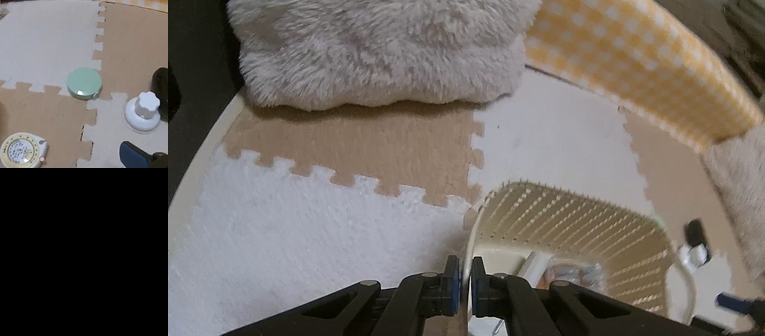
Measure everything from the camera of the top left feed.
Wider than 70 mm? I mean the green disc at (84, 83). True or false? false
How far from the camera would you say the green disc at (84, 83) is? Its depth is about 10.3 in.
